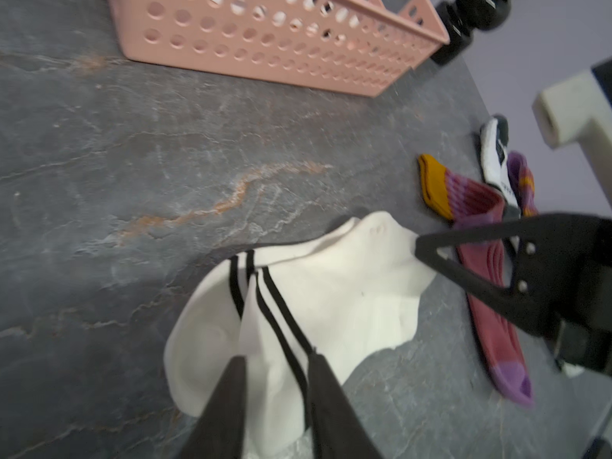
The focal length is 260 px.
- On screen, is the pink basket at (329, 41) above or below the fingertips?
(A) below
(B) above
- B
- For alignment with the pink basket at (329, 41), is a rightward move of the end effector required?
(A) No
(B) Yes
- B
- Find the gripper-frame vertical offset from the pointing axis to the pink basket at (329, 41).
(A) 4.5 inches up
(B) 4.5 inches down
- A
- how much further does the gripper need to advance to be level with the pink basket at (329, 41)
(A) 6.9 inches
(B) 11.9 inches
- A
